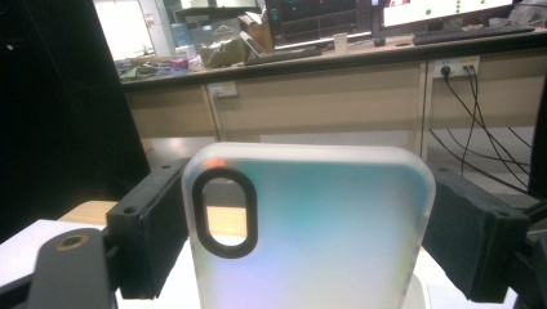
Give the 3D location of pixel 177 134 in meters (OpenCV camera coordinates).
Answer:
(-0.655, -0.139, 1.911)

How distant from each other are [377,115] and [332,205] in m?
1.574

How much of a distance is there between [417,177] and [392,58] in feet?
4.666

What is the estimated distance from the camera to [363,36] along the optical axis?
5.402ft

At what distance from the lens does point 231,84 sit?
1.628 meters

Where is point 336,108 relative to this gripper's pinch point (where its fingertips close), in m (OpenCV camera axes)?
(0.342, -0.265, 1.462)

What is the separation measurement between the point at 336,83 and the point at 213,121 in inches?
31.18

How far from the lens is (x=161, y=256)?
3.08 inches

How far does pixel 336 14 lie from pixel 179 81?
3.287 ft

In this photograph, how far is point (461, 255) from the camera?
0.080 metres

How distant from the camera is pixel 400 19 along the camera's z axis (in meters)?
1.596

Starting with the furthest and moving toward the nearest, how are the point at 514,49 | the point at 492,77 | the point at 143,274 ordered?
1. the point at 492,77
2. the point at 514,49
3. the point at 143,274

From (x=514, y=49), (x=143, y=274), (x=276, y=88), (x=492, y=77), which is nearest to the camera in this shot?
(x=143, y=274)

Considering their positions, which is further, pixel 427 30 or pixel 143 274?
pixel 427 30

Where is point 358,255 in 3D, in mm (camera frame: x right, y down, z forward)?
(25, 30, 84)

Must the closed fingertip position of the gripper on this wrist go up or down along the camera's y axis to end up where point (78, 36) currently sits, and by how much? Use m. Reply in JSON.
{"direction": "up", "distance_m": 0.520}

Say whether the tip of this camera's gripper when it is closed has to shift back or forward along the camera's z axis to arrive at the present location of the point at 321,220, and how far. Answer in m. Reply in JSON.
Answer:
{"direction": "back", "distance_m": 0.032}

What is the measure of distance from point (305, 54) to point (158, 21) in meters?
2.113

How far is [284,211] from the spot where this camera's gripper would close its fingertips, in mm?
34

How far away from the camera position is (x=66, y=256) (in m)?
0.060

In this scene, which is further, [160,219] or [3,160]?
[3,160]

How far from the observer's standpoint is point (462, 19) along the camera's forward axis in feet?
5.062

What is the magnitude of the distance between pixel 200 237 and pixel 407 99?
156.7cm

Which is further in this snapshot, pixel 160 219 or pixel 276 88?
pixel 276 88

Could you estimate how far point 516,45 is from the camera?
3.626 ft

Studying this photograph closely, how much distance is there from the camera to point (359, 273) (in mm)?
86

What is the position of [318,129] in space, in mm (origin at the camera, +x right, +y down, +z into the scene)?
(264, -151, 1666)
